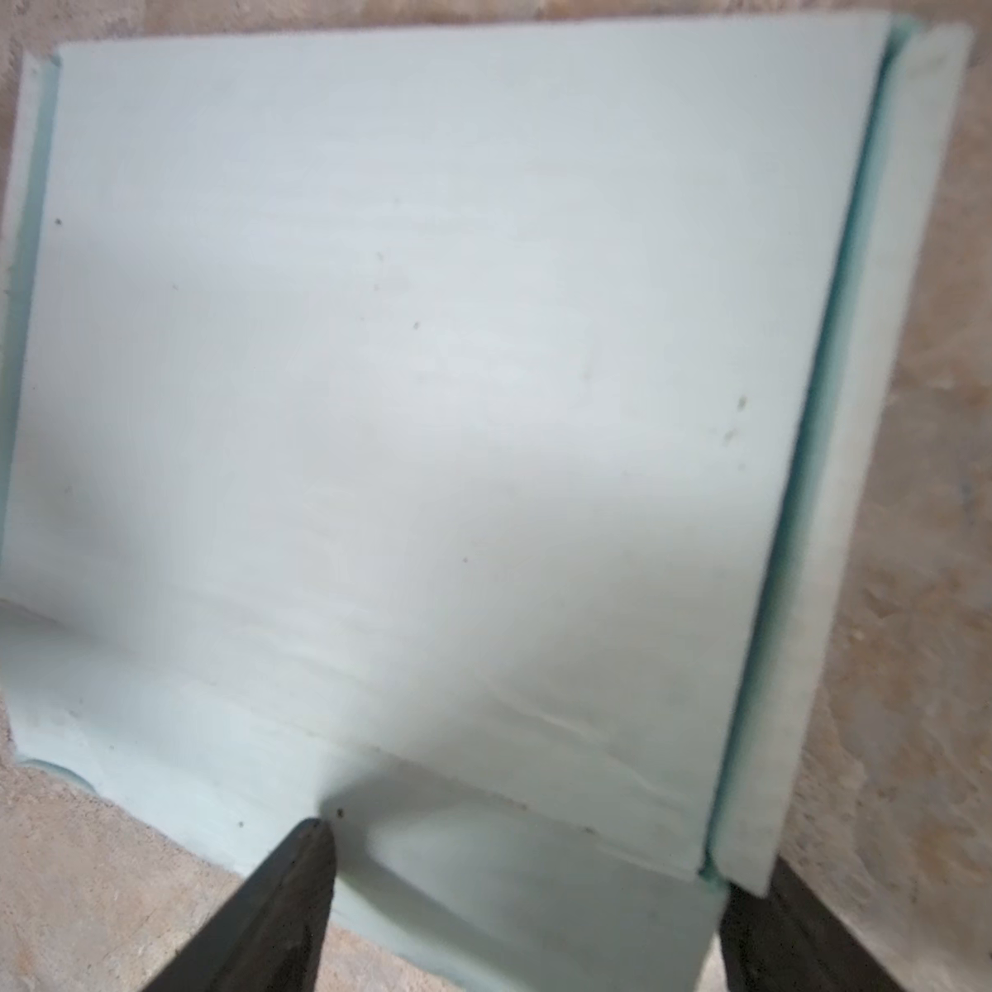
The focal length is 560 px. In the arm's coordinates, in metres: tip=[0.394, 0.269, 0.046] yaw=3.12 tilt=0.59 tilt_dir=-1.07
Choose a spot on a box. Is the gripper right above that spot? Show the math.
Box: at (417, 385)
Going straight down, the gripper lands at: (505, 853)
Error right in the image ~ -0.009 m
Error up in the image ~ 0.071 m
Image right, in the arm's axes = (cos(yaw), sin(yaw)) = (cos(3.12), sin(3.12)) = (-1.000, 0.022)
Image up, in the arm's axes = (-sin(yaw), cos(yaw)) = (-0.022, -1.000)
Move = error right * image right + error up * image up = -0.009 * (-1.000, 0.022) + 0.071 * (-0.022, -1.000) = (0.007, -0.071) m
New position = tip + move = (0.394, 0.269) + (0.007, -0.071) = (0.401, 0.198) m
Length of the move = sqrt(0.007**2 + (-0.071)**2) = 0.071 m
Lined up (within 0.02 m)? 0.071 >= 0.02, so no
